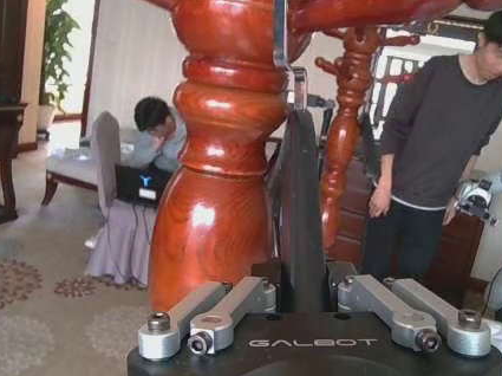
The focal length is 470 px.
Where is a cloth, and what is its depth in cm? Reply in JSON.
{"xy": [417, 227], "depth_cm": 206.0}
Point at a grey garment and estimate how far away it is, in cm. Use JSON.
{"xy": [443, 117], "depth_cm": 186.7}
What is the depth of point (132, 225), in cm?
255.9
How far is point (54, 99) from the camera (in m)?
5.449
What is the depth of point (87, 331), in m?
2.150
